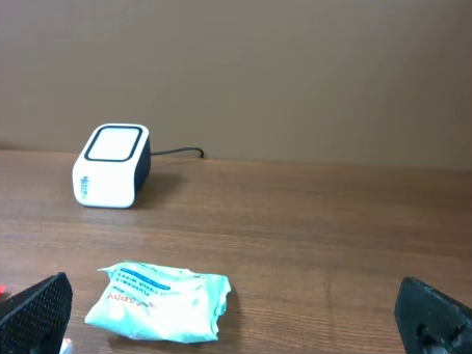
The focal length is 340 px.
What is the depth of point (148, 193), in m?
0.52
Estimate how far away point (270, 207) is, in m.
0.49
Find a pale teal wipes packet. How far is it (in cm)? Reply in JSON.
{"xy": [161, 301], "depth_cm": 28.9}
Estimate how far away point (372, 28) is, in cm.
51.6
